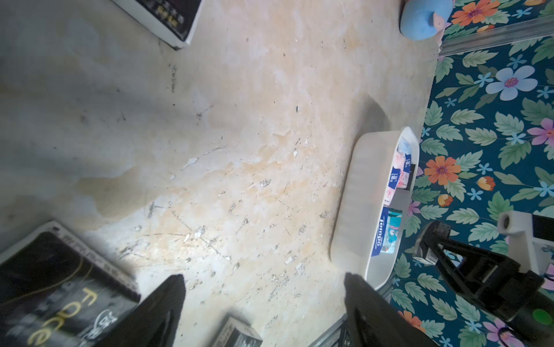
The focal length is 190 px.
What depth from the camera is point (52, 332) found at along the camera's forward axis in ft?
0.298

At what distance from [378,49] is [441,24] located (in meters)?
0.117

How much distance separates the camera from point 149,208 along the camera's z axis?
13.2cm

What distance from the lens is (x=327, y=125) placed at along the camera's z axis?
10.12 inches

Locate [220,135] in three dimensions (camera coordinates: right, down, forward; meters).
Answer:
(-0.039, -0.030, 0.158)

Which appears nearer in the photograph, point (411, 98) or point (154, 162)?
point (154, 162)

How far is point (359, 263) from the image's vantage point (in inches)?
10.69

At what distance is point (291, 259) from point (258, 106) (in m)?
0.183

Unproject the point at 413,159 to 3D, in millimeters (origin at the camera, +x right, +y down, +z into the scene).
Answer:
(263, -25, 350)

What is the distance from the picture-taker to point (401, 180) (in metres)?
0.314

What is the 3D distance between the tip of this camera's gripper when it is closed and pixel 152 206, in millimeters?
93

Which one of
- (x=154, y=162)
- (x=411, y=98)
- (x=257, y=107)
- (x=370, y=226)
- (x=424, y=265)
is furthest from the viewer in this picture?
(x=424, y=265)

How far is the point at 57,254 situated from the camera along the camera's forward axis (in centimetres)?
9.0

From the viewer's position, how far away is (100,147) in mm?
110

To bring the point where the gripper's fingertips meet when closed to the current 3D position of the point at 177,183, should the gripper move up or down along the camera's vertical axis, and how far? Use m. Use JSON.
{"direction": "up", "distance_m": 0.044}

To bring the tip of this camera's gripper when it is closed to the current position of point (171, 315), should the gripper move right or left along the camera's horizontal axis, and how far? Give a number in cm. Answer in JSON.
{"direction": "left", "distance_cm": 4.2}

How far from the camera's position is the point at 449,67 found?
0.635m

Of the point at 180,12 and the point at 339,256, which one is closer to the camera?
the point at 180,12

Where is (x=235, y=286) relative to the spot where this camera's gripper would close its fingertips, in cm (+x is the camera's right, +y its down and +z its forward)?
(-3.3, 5.5, 9.9)

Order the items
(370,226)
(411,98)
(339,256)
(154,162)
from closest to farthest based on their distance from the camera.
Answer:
(154,162) → (370,226) → (339,256) → (411,98)

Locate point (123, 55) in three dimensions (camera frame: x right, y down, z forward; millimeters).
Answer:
(-83, -64, 110)

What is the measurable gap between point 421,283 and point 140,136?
2.893 ft

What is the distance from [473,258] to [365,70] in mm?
304

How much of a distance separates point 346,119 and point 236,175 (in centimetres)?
20.1

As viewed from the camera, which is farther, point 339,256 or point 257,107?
point 339,256

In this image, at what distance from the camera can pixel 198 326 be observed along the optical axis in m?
0.173

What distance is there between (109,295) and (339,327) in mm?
432
